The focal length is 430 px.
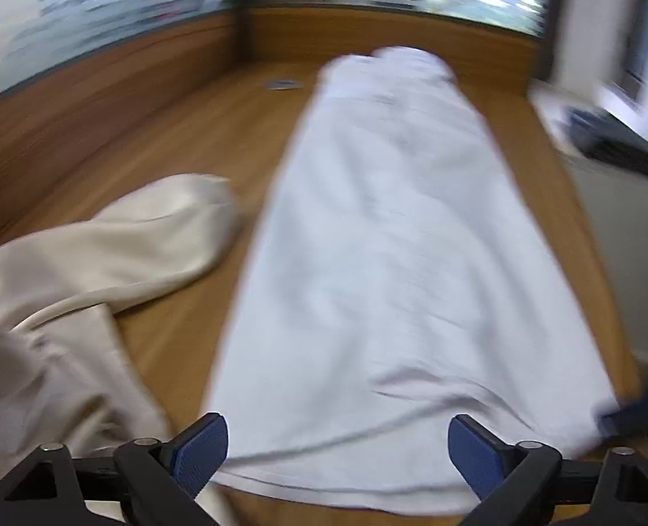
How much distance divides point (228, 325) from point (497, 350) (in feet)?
0.55

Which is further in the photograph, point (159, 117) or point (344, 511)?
point (159, 117)

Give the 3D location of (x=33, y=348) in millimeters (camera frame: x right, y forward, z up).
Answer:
(-168, 204, -43)

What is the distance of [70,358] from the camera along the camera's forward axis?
212 mm

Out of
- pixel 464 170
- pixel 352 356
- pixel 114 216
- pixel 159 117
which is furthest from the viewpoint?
pixel 159 117

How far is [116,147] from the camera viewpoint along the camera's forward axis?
0.52 metres

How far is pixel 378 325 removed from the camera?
256 mm

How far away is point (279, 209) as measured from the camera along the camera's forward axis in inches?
14.27

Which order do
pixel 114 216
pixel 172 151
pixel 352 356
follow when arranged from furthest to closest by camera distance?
pixel 172 151
pixel 114 216
pixel 352 356

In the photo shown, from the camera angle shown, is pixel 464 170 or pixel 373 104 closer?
pixel 464 170

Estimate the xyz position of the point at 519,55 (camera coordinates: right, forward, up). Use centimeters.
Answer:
(36.7, 70.5, 41.3)

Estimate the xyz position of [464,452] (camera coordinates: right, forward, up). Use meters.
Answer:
(0.043, 0.119, -0.058)

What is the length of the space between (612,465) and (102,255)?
13.06 inches

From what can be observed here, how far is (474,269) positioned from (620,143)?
2.702 ft

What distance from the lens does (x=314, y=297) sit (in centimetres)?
27.5

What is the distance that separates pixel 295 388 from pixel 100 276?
0.588 ft

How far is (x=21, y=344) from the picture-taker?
202 millimetres

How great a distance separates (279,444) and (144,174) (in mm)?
359

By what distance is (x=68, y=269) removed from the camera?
0.29 metres

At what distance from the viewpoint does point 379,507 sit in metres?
0.17

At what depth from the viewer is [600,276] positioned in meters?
0.32

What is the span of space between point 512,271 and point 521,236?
53mm
